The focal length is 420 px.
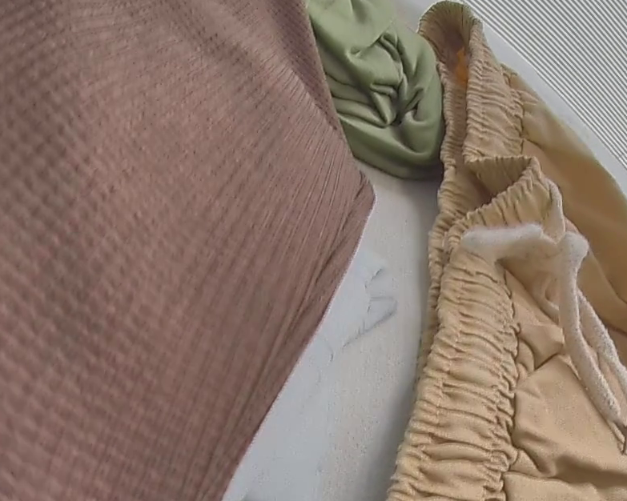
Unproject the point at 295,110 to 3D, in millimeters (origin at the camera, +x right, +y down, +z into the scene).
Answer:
(-6, -40, 125)

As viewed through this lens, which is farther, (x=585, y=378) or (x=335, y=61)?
(x=335, y=61)

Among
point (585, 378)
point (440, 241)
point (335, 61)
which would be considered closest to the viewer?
point (585, 378)

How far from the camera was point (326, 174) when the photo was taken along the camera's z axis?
120 mm

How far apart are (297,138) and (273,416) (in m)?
0.072

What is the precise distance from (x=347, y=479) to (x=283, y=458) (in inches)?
0.68

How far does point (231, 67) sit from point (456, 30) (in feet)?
0.537

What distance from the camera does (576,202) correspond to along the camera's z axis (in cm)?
16.9

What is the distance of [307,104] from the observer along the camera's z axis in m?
0.136

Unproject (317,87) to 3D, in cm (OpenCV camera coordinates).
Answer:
(-0.1, -6.0, 16.1)

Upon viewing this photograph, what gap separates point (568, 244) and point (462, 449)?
85mm

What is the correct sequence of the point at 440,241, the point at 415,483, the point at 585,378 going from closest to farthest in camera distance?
1. the point at 415,483
2. the point at 585,378
3. the point at 440,241

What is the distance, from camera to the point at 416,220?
17.1 centimetres

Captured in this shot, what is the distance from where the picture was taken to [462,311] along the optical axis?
122 mm

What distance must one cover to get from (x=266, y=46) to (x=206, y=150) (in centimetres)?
7.0

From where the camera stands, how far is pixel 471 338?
11.5 centimetres

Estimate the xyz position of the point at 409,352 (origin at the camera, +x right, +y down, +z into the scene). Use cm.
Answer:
(2.7, 2.9, 11.9)

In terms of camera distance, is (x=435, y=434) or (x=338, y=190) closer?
(x=435, y=434)

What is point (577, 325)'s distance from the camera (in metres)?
0.120

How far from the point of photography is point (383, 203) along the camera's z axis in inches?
6.58

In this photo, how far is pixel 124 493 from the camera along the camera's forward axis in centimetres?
4.7

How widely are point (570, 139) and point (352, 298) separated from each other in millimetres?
142
